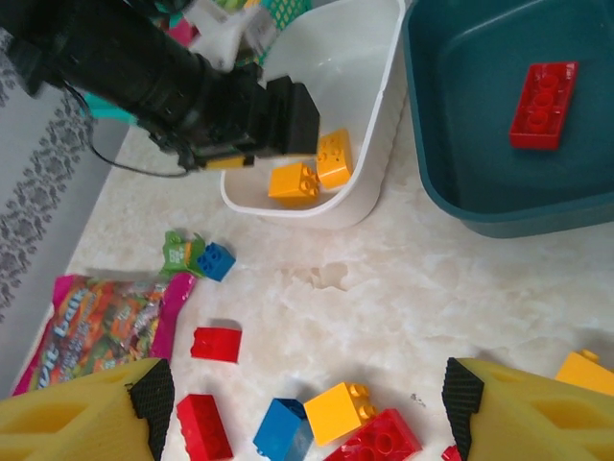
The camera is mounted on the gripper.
**lateral offset of the yellow lego at column 336, row 411 from the gripper fingers?
Options: 2.1 cm left | 2.1 cm right**
2.1 cm right

**Would the yellow lego at column 336, row 411 remain out ahead of the end effector after it moves 29 cm forward?
Options: No | Yes**
No

**Operator here: in the gripper camera, should I jog up or down to aim at the yellow lego at column 336, row 411?
Options: down | up**
down

